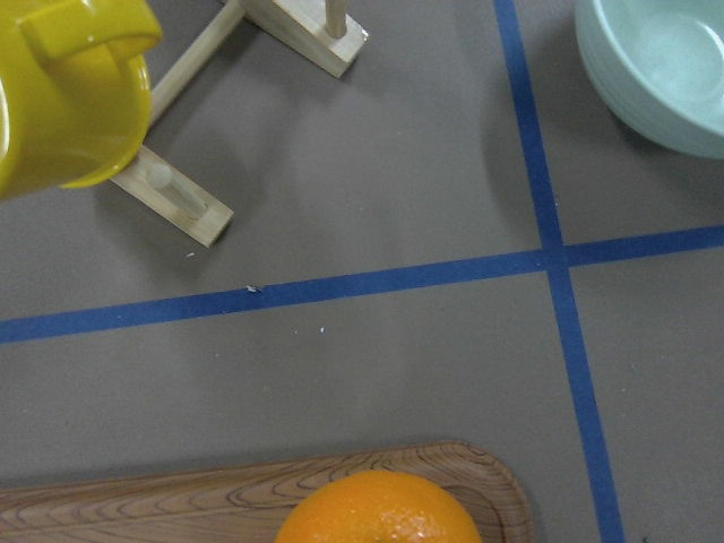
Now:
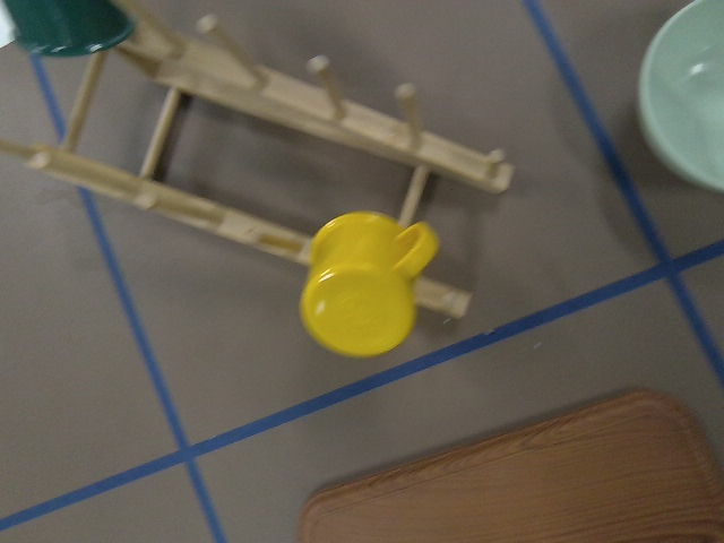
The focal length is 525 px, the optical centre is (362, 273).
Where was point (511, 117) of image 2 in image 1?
out of view
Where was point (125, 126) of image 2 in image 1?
out of view
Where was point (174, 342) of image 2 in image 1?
out of view
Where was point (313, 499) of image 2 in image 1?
out of view
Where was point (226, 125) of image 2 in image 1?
out of view
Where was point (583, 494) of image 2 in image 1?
out of view
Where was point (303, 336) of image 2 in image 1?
out of view
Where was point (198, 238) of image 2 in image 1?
out of view
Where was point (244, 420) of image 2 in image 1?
out of view
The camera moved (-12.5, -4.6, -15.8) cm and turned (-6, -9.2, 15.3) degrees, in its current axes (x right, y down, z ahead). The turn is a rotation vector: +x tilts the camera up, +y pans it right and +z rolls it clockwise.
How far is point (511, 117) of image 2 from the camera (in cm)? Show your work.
Same point in image 1: out of view, so can't triangulate
Estimated depth ≈ 39.7 cm
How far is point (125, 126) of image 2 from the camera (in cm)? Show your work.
Same point in image 1: out of view, so can't triangulate
Estimated depth ≈ 45.0 cm
